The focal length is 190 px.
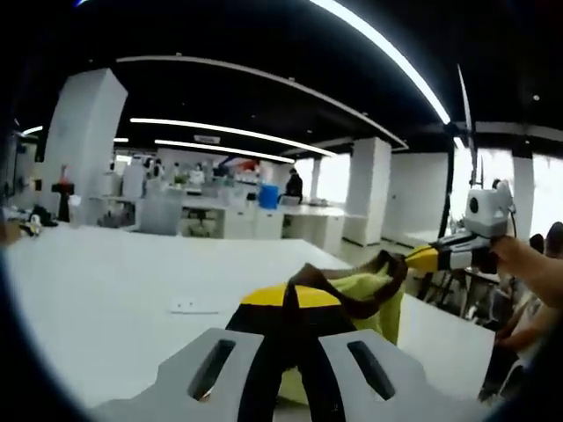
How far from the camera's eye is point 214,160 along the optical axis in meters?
6.231

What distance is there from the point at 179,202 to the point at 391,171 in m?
5.101

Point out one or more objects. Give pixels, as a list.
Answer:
- tabletop (114,308)
- garment (369,299)

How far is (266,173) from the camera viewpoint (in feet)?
19.858

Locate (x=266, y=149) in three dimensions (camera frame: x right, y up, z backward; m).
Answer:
(-0.770, 1.945, -6.201)

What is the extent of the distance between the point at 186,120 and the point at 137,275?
477.0cm

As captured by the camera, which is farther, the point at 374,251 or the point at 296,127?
the point at 296,127

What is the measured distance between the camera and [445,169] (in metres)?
3.231

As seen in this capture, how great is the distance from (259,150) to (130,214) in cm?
491.9

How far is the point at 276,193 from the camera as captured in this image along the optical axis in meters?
2.709

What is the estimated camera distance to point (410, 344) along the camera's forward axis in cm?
28.0

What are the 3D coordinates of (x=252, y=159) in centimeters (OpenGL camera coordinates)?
(-119.6, 153.9, -592.8)

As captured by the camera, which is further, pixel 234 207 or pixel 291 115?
pixel 291 115

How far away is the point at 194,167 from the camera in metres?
5.793

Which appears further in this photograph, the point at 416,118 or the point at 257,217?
the point at 416,118

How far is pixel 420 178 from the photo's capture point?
385.6cm

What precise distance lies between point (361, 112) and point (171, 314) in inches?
148.92

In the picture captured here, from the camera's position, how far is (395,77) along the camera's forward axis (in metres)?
1.874
